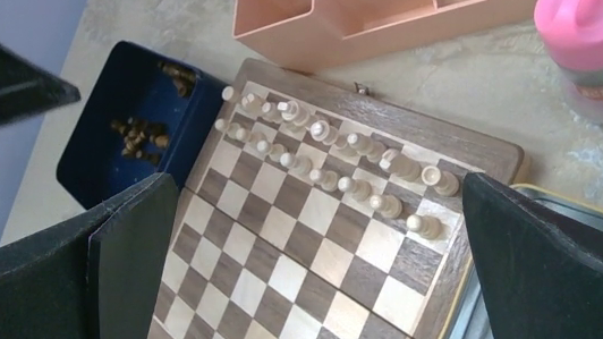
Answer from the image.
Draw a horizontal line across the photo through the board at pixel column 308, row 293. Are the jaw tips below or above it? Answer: above
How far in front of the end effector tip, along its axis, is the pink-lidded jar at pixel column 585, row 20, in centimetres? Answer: 9.3 cm
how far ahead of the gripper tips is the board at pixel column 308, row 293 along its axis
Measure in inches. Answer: 2.2 in
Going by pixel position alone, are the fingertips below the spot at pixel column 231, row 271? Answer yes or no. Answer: no
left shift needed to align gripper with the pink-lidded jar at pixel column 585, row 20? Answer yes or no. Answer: no
